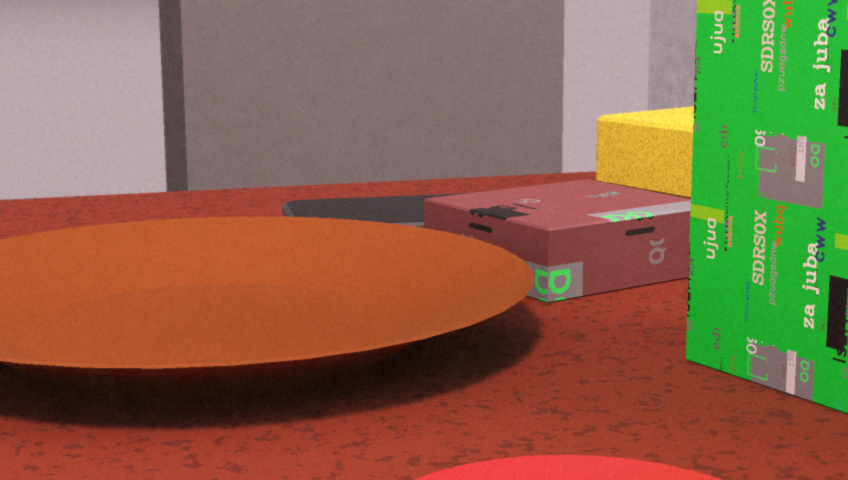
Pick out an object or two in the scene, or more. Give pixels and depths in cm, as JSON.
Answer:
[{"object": "plate", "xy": [237, 300], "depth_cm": 48.7}]

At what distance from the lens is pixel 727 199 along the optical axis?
0.403 metres

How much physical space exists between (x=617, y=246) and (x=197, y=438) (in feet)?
0.664

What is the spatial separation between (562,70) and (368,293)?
1.193 meters

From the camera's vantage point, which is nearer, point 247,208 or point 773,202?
point 773,202

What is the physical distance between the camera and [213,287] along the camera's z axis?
1.661ft

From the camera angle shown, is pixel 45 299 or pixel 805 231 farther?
pixel 45 299

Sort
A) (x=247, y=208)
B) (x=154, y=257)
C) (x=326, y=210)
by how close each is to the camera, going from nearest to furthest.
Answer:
(x=154, y=257)
(x=326, y=210)
(x=247, y=208)

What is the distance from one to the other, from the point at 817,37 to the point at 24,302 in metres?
0.268

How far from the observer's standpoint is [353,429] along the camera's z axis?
0.366 metres

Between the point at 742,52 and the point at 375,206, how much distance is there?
10.91 inches

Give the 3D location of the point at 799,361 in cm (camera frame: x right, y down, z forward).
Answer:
(10.2, 3.3, 38.7)

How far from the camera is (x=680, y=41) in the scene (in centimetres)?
528.0

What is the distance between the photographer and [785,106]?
1.248ft

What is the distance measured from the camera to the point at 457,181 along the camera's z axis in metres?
0.765

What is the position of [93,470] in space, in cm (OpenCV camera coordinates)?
(-7.9, 5.5, 33.8)

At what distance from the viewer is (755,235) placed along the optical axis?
395 mm

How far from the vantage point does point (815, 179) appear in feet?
1.229
